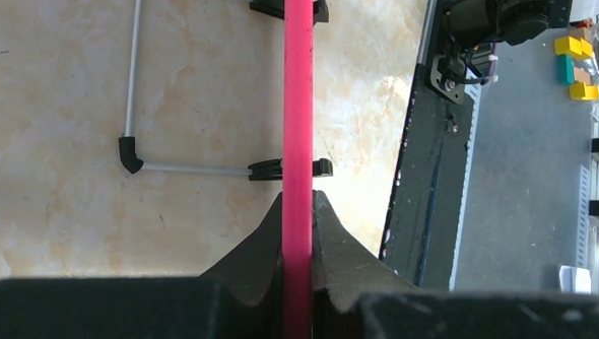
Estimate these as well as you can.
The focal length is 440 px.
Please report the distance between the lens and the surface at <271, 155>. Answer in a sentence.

The surface at <271, 155> is at a depth of 37.8cm.

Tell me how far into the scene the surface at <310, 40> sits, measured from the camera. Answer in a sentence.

The depth of the surface at <310, 40> is 9.6cm.

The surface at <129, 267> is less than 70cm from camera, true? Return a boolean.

true

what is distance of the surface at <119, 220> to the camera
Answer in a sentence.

In this image, the depth of the surface at <119, 220> is roughly 29.8cm.

